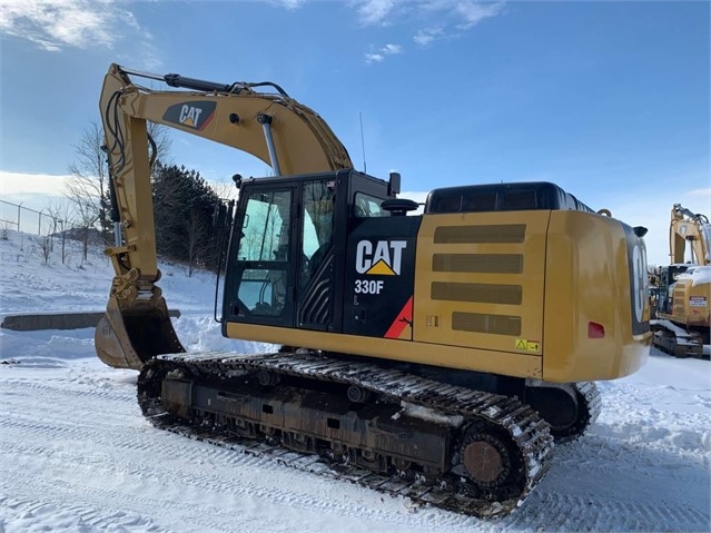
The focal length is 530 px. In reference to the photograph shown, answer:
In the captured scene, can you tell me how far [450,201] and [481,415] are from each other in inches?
70.5

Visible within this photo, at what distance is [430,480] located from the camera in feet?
14.0

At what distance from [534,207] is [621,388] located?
5613 millimetres

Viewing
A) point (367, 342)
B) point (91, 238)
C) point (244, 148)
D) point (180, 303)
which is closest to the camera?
point (367, 342)

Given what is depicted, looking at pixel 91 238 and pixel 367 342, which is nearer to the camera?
pixel 367 342

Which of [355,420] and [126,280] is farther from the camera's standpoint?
[126,280]

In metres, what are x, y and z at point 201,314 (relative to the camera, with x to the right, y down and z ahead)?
(-5.35, 1.67, 18.44)

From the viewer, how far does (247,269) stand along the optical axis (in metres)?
5.43

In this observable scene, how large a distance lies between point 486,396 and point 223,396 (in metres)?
2.69

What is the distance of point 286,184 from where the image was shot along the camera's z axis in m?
5.27

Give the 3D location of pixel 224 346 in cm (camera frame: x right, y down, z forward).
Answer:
(-250, 152, 1006)

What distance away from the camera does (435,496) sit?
4.07m

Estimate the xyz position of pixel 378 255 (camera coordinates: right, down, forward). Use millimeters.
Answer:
(203, -97, 4594)

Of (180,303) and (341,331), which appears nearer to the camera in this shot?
(341,331)

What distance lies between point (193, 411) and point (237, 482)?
157 centimetres

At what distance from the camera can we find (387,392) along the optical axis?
164 inches

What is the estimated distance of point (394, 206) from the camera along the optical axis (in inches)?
184

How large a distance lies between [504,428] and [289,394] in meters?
2.10

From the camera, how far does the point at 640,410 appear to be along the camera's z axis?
22.9 feet

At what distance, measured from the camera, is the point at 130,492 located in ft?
13.2

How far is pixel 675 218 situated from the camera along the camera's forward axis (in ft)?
63.2

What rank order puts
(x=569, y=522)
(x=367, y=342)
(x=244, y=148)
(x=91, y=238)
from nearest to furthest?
(x=569, y=522) → (x=367, y=342) → (x=244, y=148) → (x=91, y=238)

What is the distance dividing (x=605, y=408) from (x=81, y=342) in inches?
362
